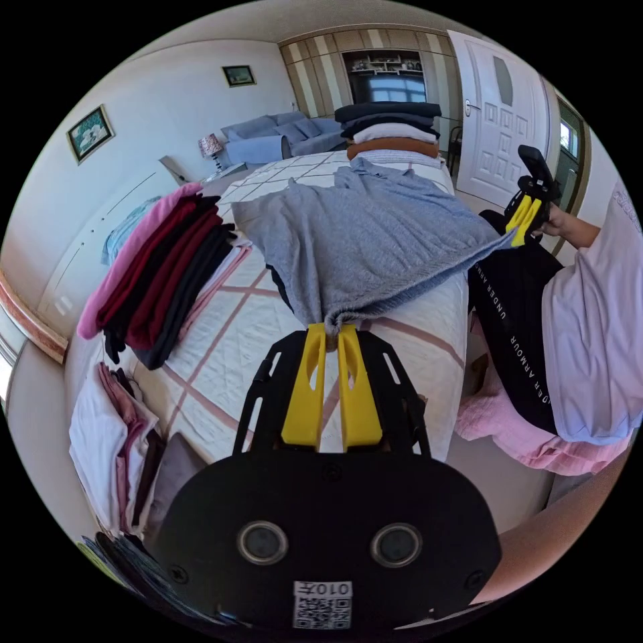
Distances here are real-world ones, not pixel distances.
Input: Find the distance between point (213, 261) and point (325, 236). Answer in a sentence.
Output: Point (325, 236) lies at a distance from point (213, 261) of about 9.3 in.
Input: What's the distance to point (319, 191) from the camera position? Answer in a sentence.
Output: The depth at point (319, 191) is 17.9 in.
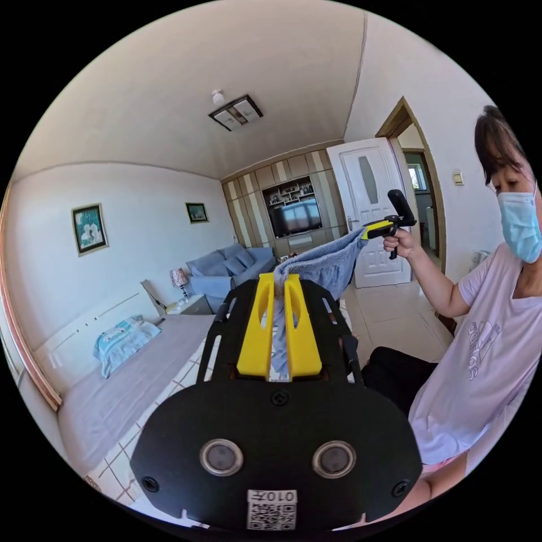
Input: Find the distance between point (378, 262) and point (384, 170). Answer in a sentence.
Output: Point (384, 170) lies at a distance from point (378, 262) of about 55.7 in.
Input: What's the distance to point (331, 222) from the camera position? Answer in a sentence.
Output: The depth at point (331, 222) is 149.1 in.
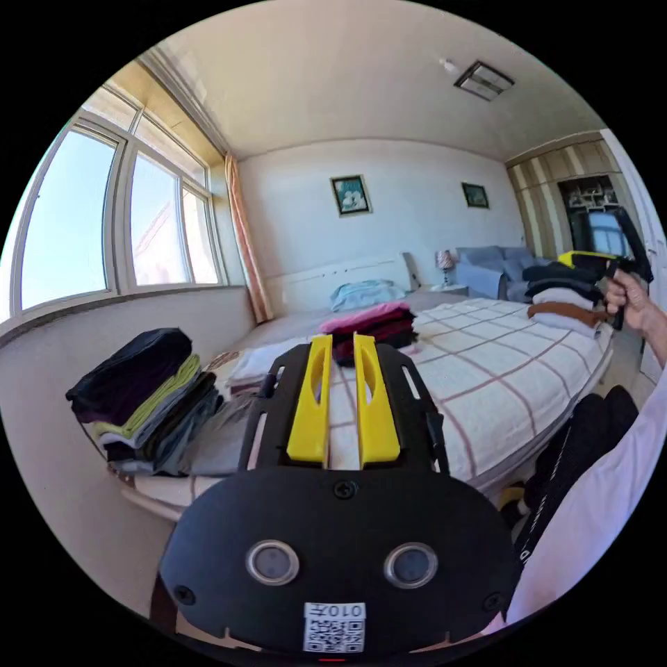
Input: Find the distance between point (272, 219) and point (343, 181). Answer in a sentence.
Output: Point (343, 181) lies at a distance from point (272, 219) of about 47.1 in.
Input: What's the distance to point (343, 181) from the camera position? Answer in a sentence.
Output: The depth at point (343, 181) is 90.6 in.
